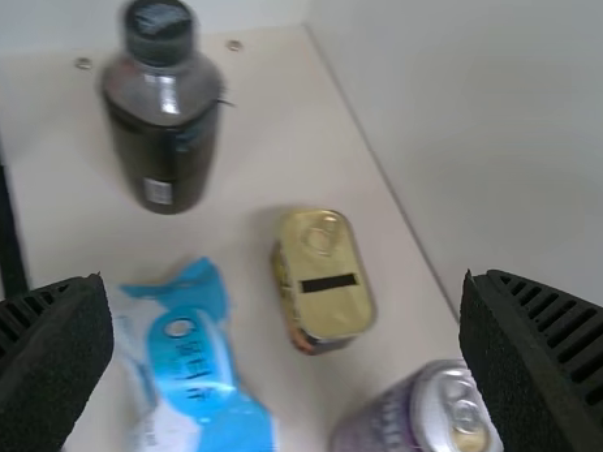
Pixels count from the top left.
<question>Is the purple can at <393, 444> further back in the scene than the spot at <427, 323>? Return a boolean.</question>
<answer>false</answer>
